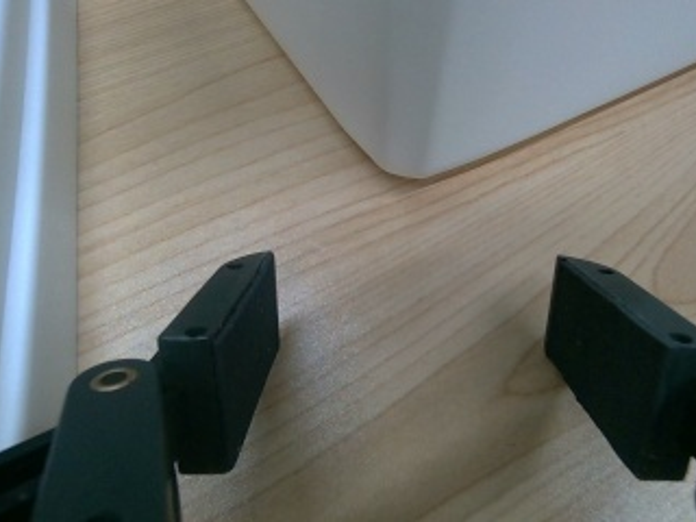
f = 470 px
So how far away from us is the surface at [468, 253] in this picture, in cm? 11.9 cm
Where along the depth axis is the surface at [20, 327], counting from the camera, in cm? 9.4 cm
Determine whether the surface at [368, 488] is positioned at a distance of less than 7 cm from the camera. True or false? false
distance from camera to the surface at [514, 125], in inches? 4.8 in
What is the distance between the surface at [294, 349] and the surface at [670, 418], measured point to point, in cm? 7.2 cm
